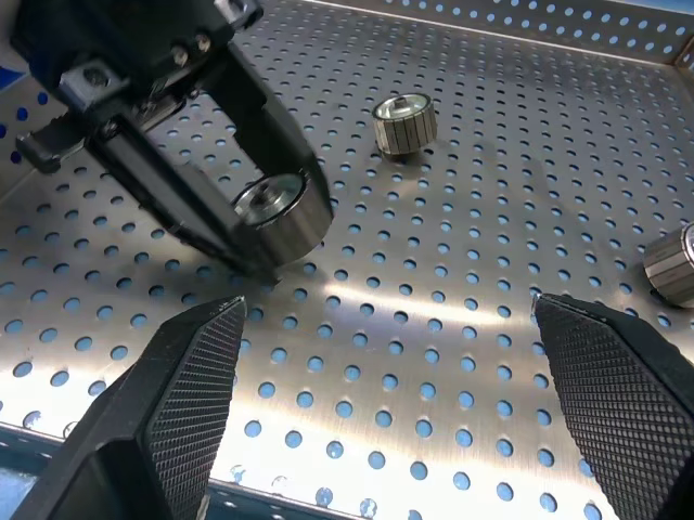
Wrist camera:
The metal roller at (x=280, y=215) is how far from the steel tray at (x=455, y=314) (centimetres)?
Roughly 9.2 centimetres in a straight line.

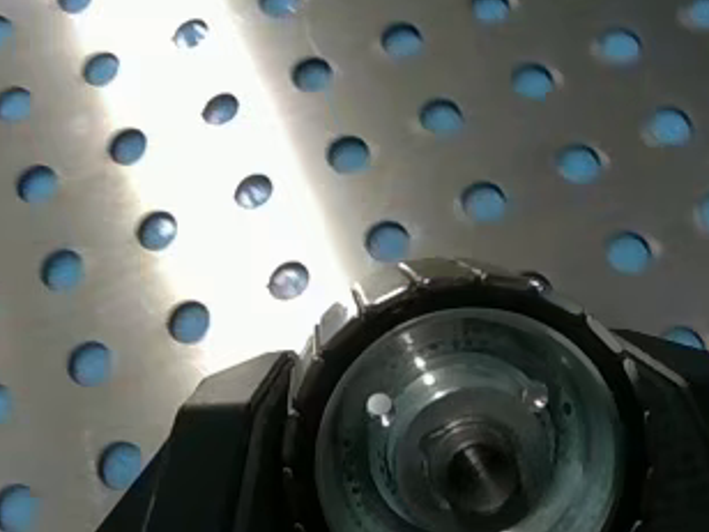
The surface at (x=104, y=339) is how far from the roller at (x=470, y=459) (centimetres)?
Roughly 6.1 centimetres in a straight line.

